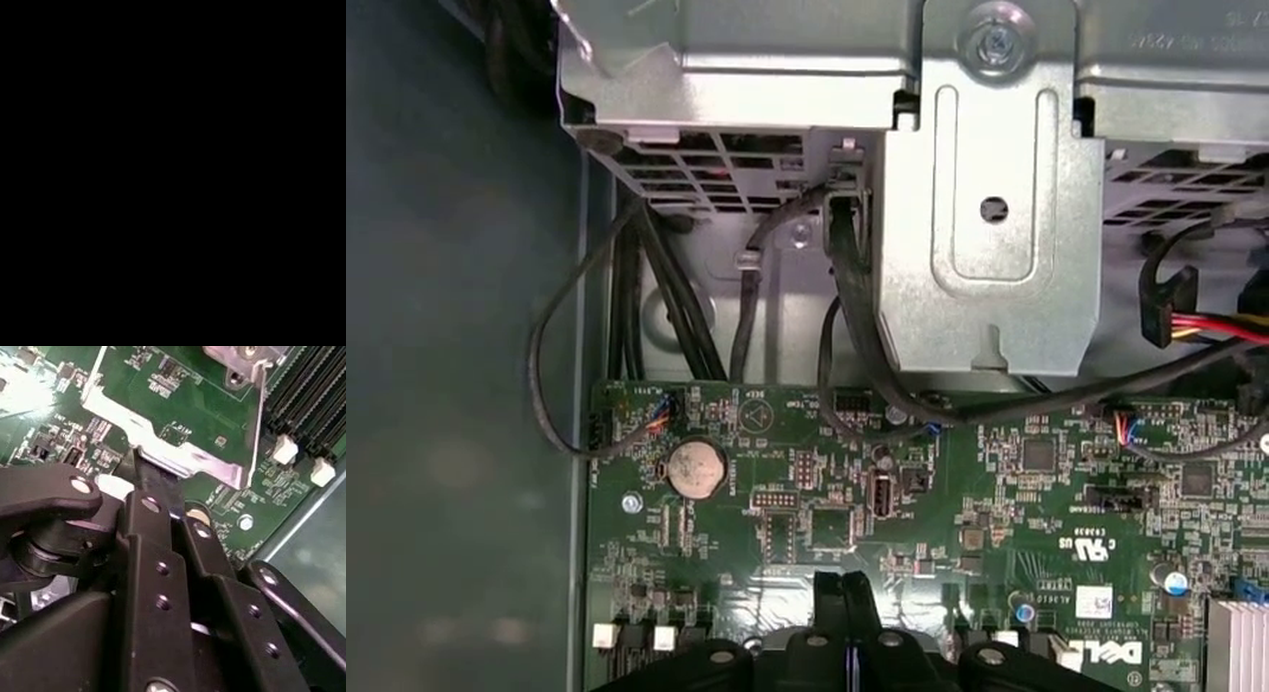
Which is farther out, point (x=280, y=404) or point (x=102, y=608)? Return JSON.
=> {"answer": "point (x=280, y=404)"}
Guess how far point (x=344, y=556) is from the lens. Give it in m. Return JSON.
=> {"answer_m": 0.217}
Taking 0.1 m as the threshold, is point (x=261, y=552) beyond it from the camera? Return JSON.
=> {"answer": true}
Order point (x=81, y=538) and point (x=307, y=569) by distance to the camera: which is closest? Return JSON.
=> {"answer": "point (x=81, y=538)"}
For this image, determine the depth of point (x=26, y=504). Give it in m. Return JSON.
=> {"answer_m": 0.094}
